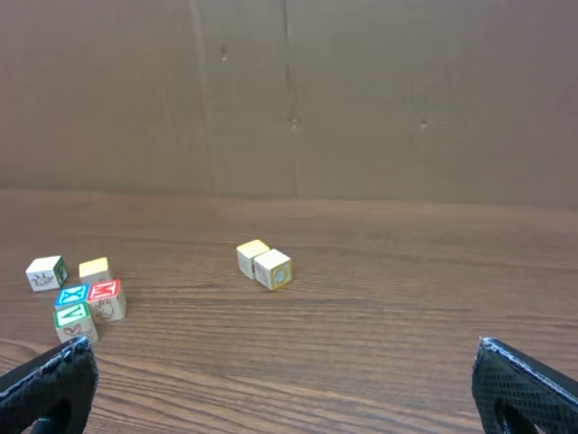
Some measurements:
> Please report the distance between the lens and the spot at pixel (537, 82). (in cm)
51.0
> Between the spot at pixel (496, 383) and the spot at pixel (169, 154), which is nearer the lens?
spot at pixel (496, 383)
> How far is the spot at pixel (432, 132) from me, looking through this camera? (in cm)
56.7
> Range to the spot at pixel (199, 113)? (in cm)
64.3
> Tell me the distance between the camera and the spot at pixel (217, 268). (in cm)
47.8
